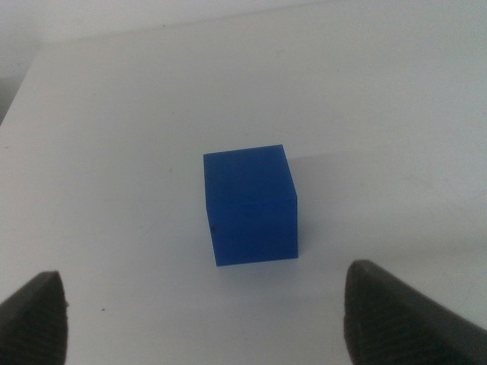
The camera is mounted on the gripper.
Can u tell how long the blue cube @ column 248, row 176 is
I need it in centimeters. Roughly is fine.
About 6 centimeters.
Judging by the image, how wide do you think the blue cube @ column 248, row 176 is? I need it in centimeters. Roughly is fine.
Maybe 4 centimeters.
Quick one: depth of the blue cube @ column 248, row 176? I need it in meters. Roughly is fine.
It's 0.25 meters away.
